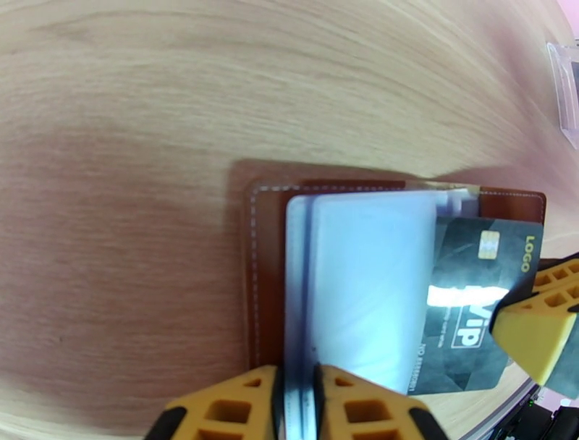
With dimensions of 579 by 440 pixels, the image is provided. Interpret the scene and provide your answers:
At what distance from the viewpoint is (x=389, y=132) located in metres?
0.099

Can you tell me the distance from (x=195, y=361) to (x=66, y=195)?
0.200 feet

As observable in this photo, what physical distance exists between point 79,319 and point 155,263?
0.099 ft

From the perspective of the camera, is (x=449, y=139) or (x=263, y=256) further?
(x=449, y=139)

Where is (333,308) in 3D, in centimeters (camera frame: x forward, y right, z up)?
(8.9, 1.2, -2.5)

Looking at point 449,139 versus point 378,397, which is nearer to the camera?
point 378,397

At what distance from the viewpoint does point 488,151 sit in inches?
5.08

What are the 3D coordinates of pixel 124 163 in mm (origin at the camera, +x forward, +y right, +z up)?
(67, -43, 16)

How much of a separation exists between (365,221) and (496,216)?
0.072m

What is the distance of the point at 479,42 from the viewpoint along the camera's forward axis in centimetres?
12.0

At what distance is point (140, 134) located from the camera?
0.223 ft

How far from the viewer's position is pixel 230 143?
78 mm

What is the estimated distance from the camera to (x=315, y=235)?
85mm

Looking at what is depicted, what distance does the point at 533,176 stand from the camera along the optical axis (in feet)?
0.530

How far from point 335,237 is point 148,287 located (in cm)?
5.4

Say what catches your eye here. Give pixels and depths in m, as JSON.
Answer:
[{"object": "table", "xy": [145, 108], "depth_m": 0.067}, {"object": "credit card", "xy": [470, 289], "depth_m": 0.102}]

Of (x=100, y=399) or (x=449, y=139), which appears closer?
(x=100, y=399)

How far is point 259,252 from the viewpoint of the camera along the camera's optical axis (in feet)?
0.279
